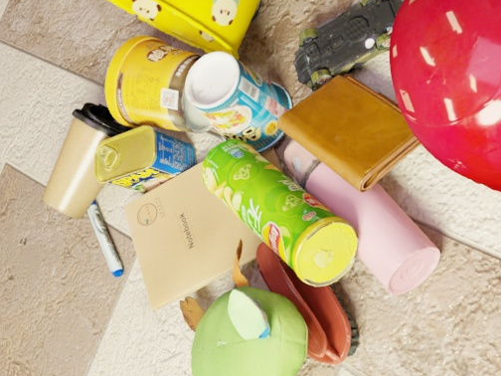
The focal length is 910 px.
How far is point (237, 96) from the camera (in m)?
1.000
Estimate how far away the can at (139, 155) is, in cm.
114.1
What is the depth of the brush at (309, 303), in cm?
94.7
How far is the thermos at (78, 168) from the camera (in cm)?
120.1
